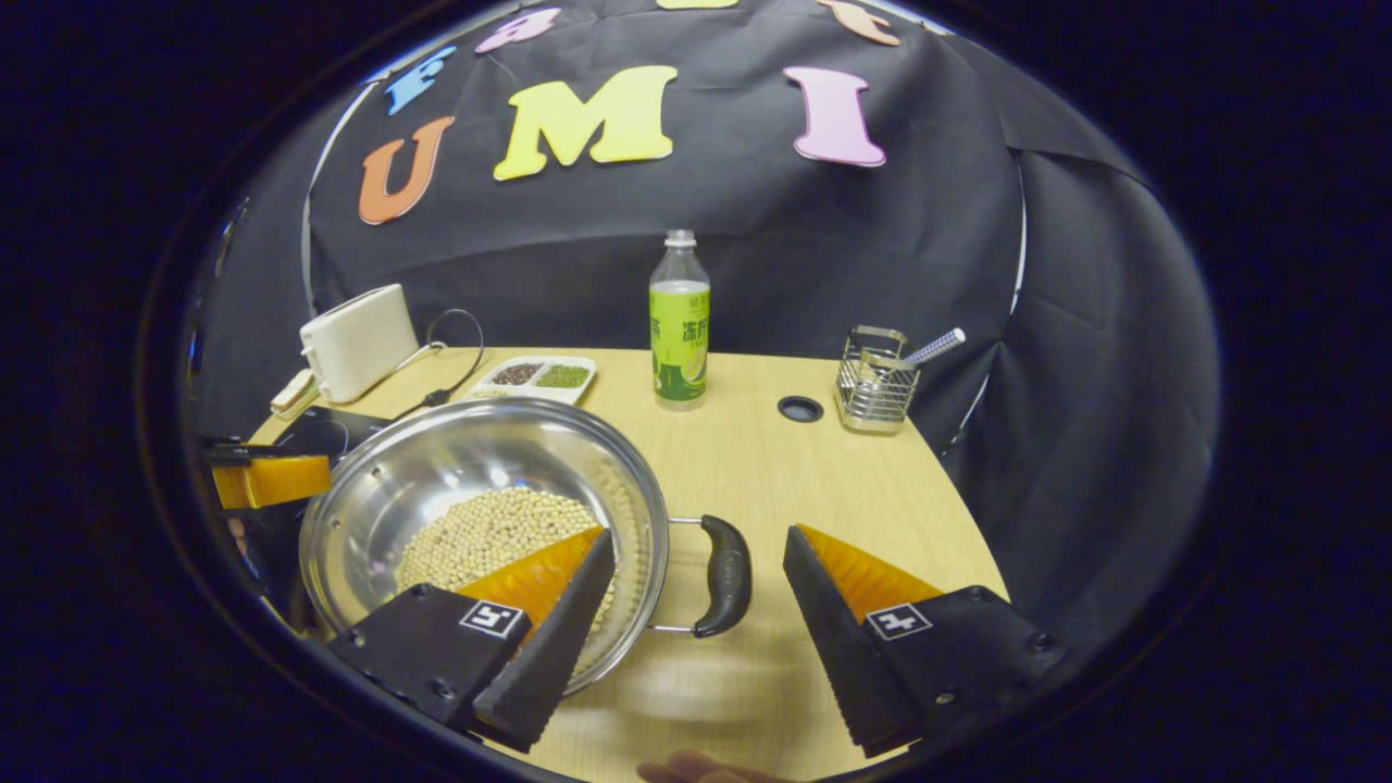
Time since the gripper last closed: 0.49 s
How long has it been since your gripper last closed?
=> It has been 0.49 s since my gripper last closed.
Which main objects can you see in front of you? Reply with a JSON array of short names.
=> ["metal pot", "pale beans", "bottle with green label", "white toaster", "white divided tray", "metal wire basket", "black round lid", "foam letters"]
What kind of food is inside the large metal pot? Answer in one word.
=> Beans
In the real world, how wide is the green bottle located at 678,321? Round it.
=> 0.06 metres
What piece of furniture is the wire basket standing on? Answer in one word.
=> Table
